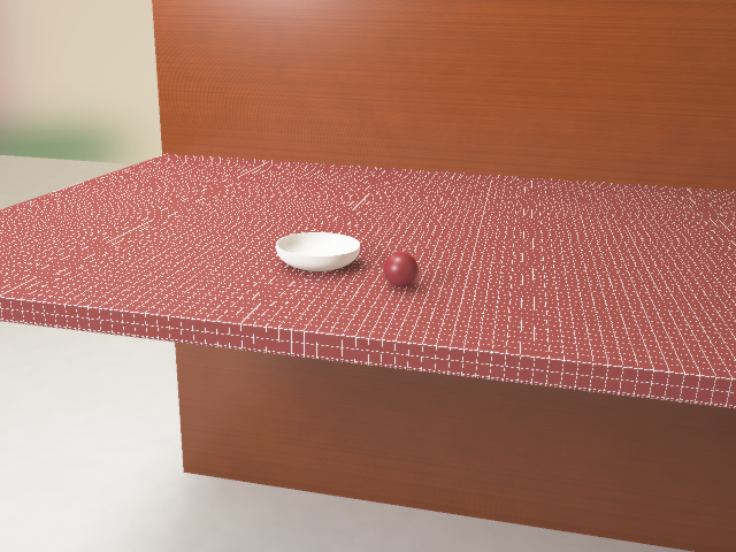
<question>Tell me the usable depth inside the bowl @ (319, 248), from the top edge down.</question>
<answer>1.9 cm</answer>
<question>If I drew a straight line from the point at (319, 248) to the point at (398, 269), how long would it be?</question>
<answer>16.6 cm</answer>
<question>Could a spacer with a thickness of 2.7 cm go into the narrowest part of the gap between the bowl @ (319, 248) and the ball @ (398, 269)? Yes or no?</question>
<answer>yes</answer>
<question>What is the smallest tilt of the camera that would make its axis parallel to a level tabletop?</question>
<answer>19°</answer>
